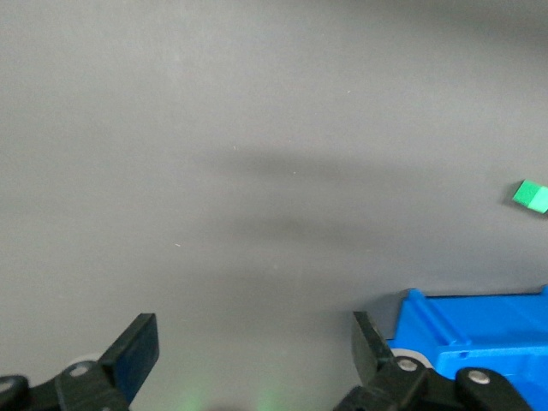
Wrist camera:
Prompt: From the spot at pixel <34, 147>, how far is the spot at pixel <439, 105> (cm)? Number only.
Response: 56.5

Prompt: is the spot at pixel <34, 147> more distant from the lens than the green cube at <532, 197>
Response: No.

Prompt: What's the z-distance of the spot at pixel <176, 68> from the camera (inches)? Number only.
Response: 16.7

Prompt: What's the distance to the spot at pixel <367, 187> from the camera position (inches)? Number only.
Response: 20.1

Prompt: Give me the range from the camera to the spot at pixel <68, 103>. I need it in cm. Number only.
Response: 42.5

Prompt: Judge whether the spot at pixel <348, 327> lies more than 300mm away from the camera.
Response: Yes.

